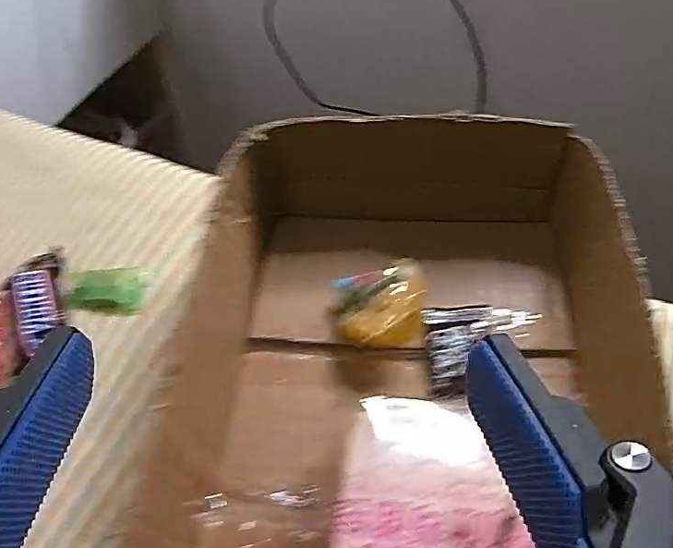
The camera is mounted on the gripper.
Would you say the point at x=485, y=534 sits under 7.6 cm away from the camera? Answer yes or no.
=> no
Is the point at x=436, y=322 more distant from the camera than 60 cm? Answer yes or no.
=> no
Range to the point at x=98, y=217?
=> about 31.6 cm
Tell me the distance from the viewpoint to the point at x=480, y=289.
=> about 27.0 cm
Depth reading at the point at x=294, y=290?
=> about 27.6 cm
